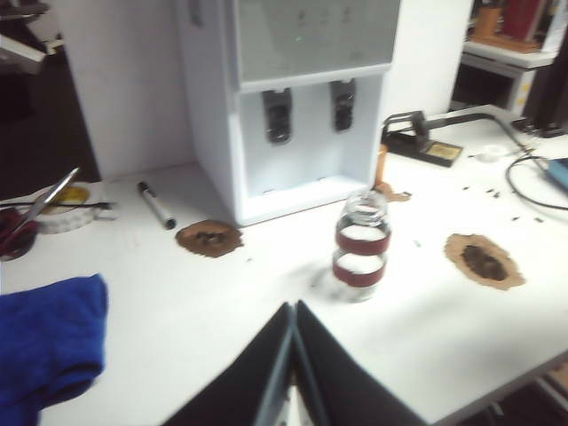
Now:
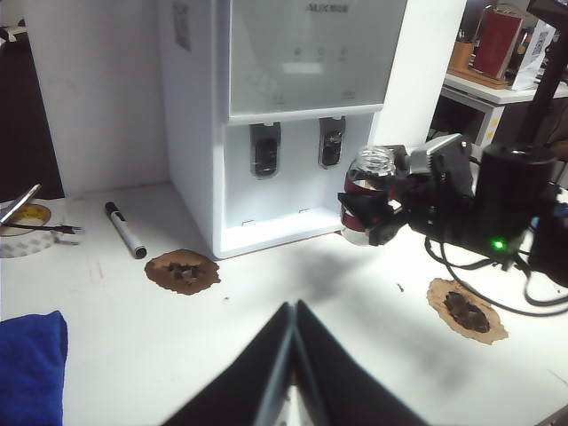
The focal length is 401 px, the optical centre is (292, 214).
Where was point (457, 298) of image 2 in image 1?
[475, 251]
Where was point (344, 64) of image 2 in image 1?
[348, 25]
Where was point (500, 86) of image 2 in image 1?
[529, 50]
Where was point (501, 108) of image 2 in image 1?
[531, 72]
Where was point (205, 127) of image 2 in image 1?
[220, 98]
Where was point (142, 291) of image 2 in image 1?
[172, 256]
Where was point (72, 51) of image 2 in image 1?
[98, 41]
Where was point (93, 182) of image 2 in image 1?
[126, 165]
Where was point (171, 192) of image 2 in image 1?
[197, 170]
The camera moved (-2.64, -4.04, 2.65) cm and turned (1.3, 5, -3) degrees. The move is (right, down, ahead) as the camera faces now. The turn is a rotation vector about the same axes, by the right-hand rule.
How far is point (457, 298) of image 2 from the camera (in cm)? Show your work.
In image 1: (475, 251)
Lens distortion: small
Corrected for the turn = (475, 251) rotated by (-1.3, -5, 3) degrees = (432, 267)
Shift in y = 267 - 298 = -31 px
Pixels from centre = 267 - 214 = 53 px
Depth = (focal length * move down - pixels from centre * move ahead) / shift = (401 * (-4.04) - 53 * 2.65) / (-31) = (-1620.04 - 140.45) / (-31) = -1760.49 / (-31) = 56.8 cm
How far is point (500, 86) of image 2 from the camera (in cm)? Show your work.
In image 1: (529, 50)
Lens distortion: small
Corrected for the turn = (529, 50) rotated by (-1.3, -5, 3) degrees = (490, 79)
Shift in x = 490 - 500 = -10 px
Pixels from centre = 490 - 292 = 198 px
Depth = (focal length * move right - pixels from centre * move ahead) / shift = (401 * (-2.64) - 198 * 2.65) / (-10) = (-1058.64 - 524.7) / (-10) = -1583.34 / (-10) = 158.3 cm
